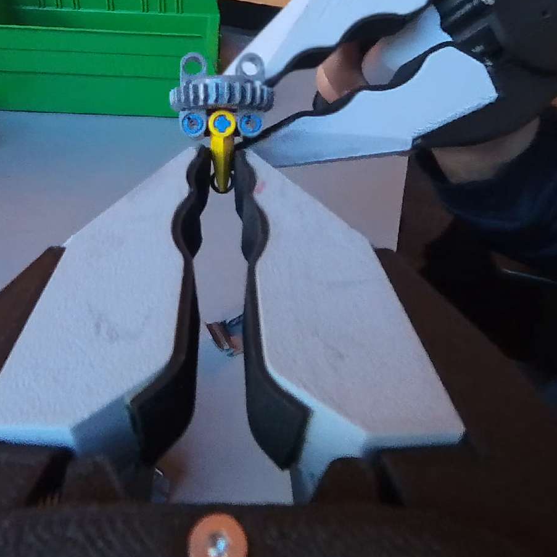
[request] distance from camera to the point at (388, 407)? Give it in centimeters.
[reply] 7.3 cm
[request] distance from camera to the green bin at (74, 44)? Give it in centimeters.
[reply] 45.1 cm
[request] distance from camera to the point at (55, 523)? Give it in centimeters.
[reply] 5.4 cm
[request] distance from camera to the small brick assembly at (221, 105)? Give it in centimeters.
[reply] 13.1 cm
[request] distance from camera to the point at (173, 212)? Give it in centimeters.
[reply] 10.1 cm
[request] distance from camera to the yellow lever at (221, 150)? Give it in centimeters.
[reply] 13.7 cm
